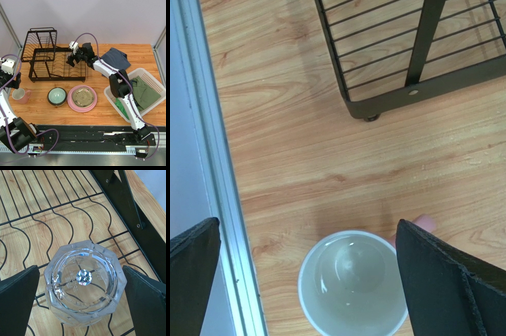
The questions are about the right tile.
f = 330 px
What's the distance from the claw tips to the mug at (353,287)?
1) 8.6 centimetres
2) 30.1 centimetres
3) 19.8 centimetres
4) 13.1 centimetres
3) 19.8 centimetres
